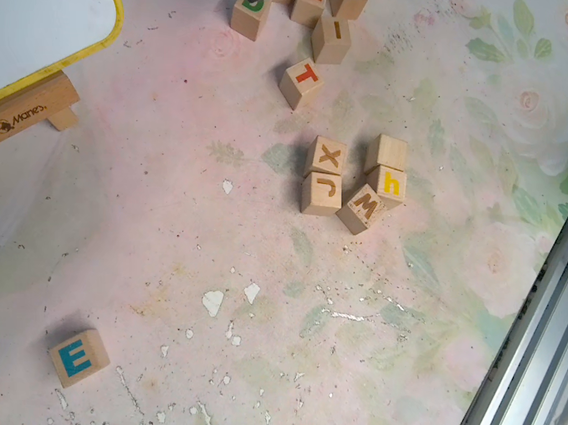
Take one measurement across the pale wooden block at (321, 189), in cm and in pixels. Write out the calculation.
Physical span: about 3.5 cm
Edges: (320, 214), (323, 173)
Span in the image = sqrt((323 - 320)^2 + (214 - 173)^2) = 41 px
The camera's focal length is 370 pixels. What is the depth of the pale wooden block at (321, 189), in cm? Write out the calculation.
Distance = focal length * physical span / span in the image = 370 * 3.5 / 41 = 31.6 cm
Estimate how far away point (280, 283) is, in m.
0.338
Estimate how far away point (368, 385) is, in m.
0.337
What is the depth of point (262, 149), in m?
0.359
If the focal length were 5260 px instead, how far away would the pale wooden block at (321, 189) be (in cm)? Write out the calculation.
Distance = focal length * physical span / span in the image = 5260 * 3.5 / 41 = 449.0 cm
